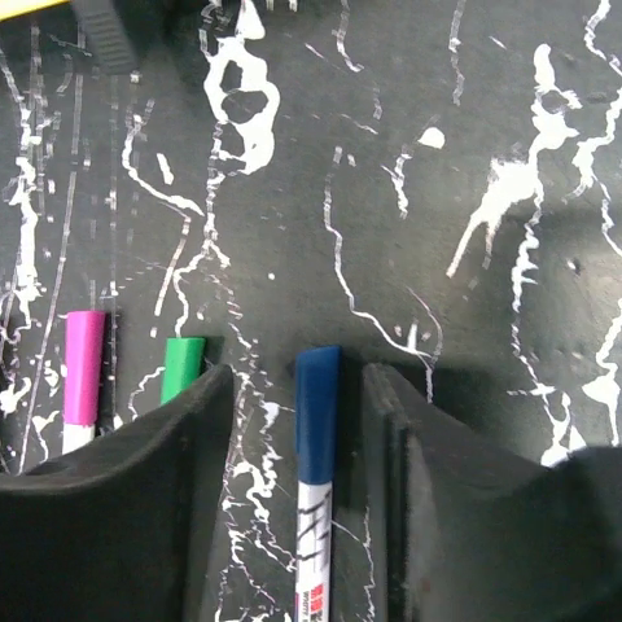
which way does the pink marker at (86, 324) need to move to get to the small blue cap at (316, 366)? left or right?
right

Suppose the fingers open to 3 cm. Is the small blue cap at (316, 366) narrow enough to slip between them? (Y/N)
Y

